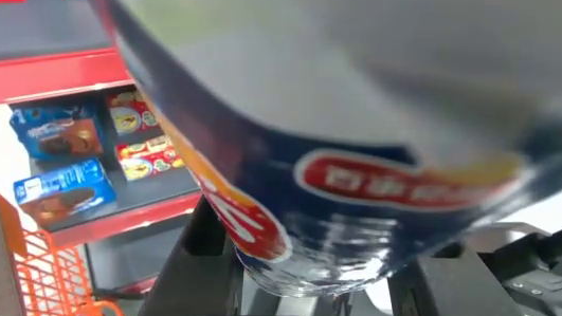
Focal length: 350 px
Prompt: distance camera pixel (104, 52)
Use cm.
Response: Depth: 34.9 cm.

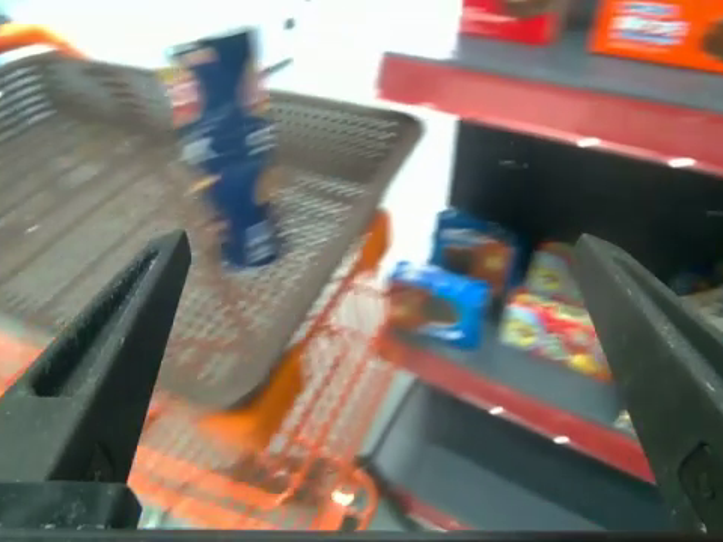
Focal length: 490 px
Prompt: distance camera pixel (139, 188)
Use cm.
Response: Depth: 51.8 cm.

